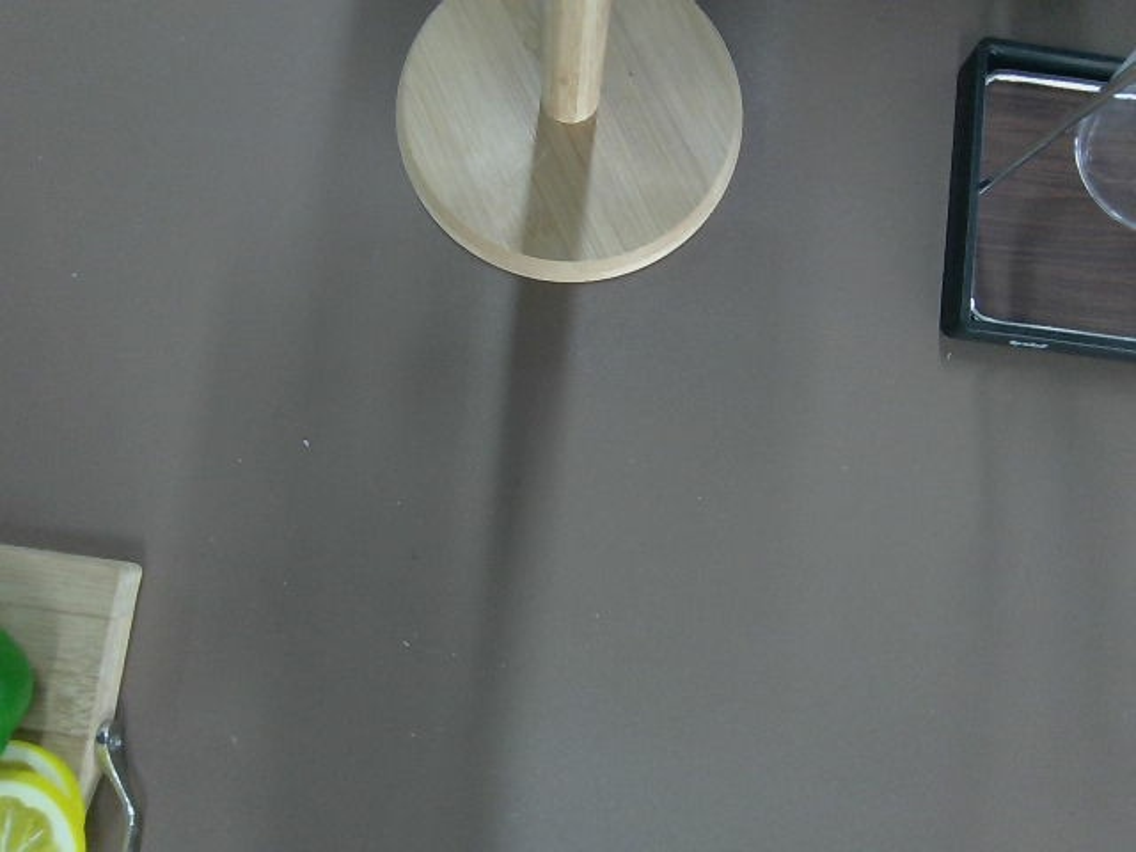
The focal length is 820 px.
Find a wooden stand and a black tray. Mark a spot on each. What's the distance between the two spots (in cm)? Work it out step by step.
Wooden stand: pixel (586, 187), depth: about 35.1 cm
Black tray: pixel (1039, 270), depth: about 35.7 cm
Gap in the image plane: about 20.0 cm
Depth gap = 35.7 - 35.1 = 0.6 cm
Straight-line distance = sqrt(gap in the image plane^2 + depth gap^2) = sqrt(20.0^2 + 0.6^2) = 20.0 cm
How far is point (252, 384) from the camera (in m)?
0.346
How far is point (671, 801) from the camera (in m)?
0.327
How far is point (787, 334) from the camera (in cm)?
35.5
